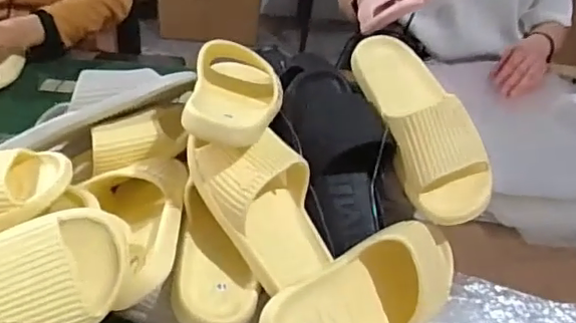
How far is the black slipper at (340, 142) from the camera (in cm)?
67.7
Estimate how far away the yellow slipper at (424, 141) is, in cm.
68.9
